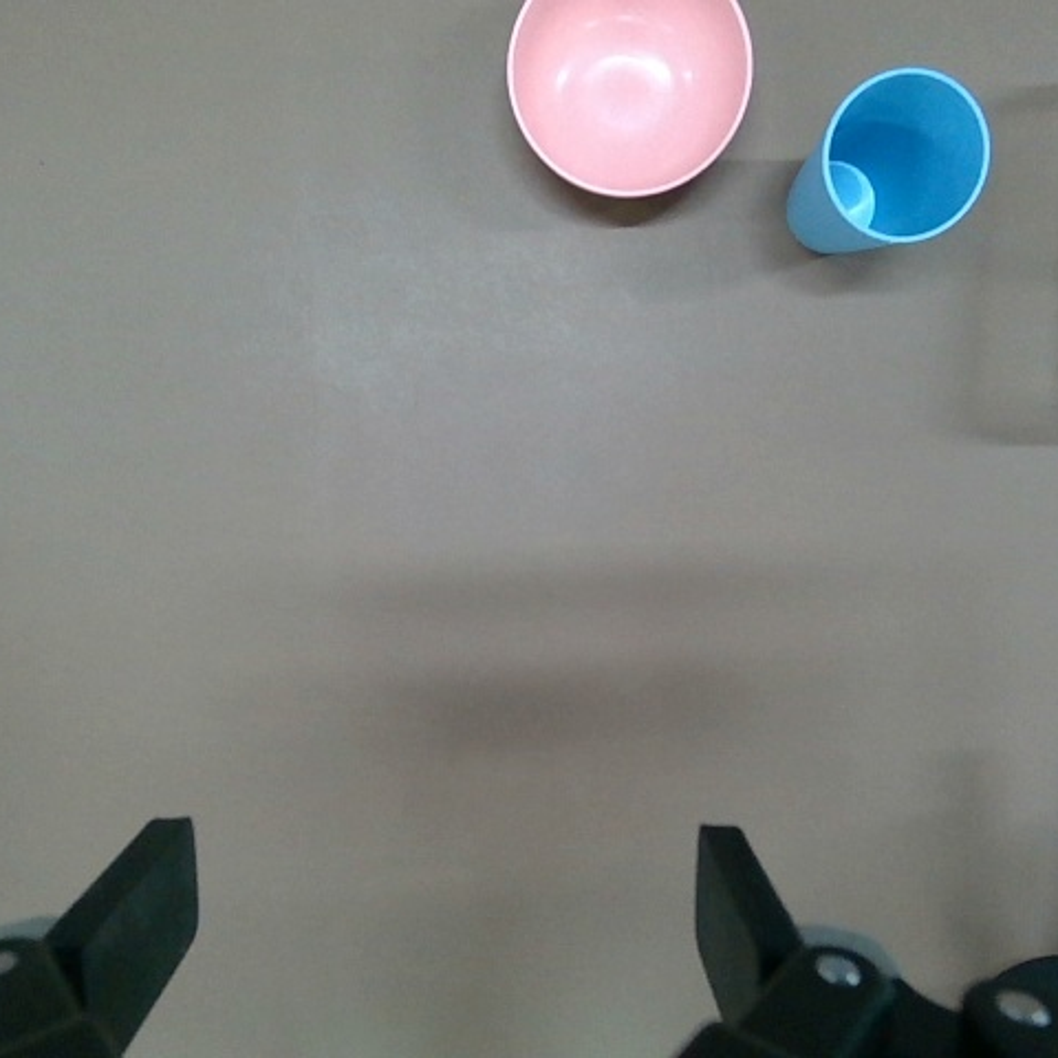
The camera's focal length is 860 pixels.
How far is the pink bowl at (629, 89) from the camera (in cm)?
48.1
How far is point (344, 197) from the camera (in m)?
0.530
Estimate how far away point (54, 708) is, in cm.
57.6
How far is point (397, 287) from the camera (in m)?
0.536
